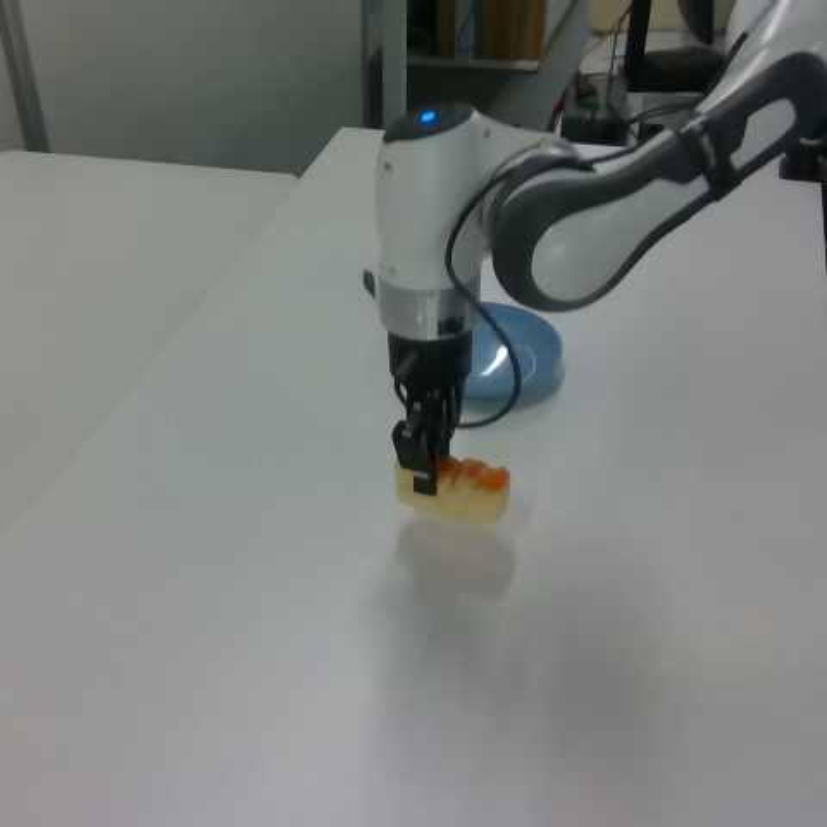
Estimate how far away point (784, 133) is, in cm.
73.5
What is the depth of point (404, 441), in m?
0.93
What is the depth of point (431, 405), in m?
0.93
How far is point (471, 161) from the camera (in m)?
0.81
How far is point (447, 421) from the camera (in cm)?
99.2
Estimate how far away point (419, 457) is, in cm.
93.6
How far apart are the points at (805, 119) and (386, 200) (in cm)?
30.1
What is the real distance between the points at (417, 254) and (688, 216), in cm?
20.3
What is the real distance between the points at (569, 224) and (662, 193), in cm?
6.9
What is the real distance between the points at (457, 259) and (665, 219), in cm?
16.5
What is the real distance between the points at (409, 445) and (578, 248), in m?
0.25
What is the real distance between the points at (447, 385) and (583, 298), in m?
0.17
